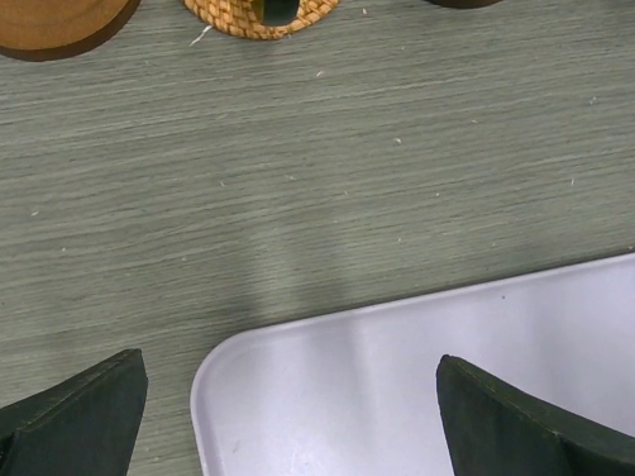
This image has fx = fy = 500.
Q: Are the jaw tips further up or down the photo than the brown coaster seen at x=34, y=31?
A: down
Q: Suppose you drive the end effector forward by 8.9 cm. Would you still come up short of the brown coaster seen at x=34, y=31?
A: yes
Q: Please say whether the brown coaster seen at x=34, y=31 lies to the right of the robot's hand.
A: no
